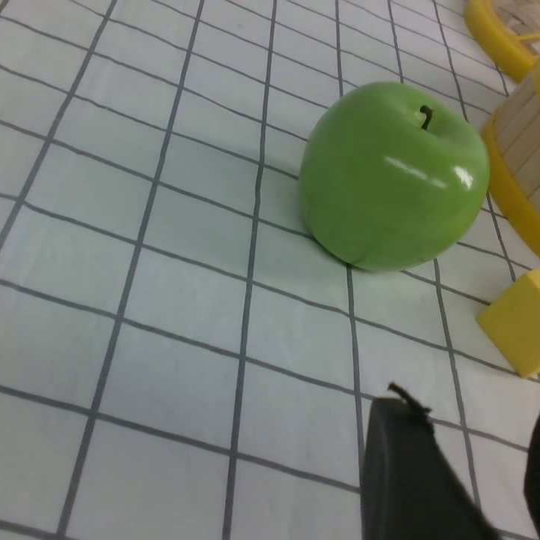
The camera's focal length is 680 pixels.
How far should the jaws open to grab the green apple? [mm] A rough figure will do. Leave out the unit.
78
